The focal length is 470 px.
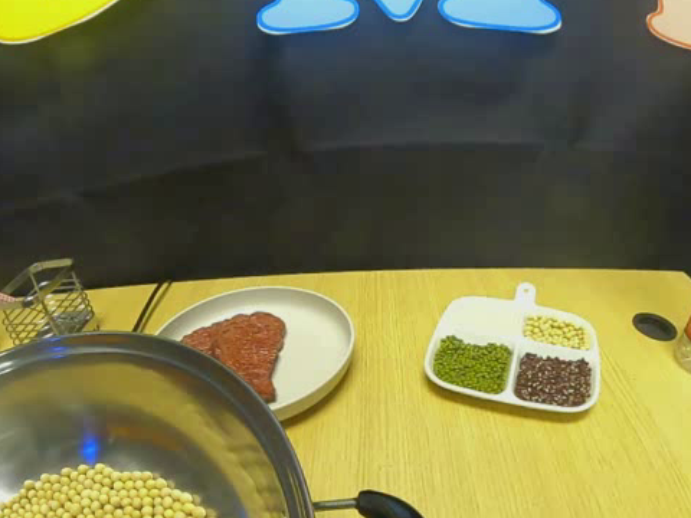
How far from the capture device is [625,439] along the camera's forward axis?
0.297 metres

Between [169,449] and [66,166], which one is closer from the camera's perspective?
[169,449]

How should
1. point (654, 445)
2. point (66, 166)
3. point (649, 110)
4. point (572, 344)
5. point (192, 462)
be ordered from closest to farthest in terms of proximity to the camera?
point (192, 462)
point (654, 445)
point (572, 344)
point (649, 110)
point (66, 166)

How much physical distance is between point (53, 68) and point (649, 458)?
2.720 ft

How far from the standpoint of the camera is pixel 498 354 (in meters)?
0.397

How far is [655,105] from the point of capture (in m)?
0.489

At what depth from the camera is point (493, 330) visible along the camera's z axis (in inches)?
16.93

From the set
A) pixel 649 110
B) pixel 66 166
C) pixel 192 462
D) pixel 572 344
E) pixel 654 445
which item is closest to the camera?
pixel 192 462

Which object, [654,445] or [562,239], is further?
[562,239]

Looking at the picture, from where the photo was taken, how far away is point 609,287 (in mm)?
544

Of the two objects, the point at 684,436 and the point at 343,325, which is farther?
the point at 343,325

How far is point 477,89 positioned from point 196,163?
0.355m

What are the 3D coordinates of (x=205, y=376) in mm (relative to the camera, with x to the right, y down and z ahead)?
(-64, 58, 195)

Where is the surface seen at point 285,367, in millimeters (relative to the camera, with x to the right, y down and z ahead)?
(-57, 114, 417)

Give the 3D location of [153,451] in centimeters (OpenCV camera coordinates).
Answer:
(-10.4, 10.9, 20.8)

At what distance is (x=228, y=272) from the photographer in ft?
2.060

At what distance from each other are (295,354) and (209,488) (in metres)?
0.248

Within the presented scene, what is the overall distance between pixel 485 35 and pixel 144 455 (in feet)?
1.876

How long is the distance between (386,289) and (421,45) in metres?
0.343

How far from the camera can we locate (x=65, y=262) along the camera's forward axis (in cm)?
47.6

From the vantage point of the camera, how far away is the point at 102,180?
1.872 ft

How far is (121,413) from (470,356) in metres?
0.302

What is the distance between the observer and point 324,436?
1.110 ft
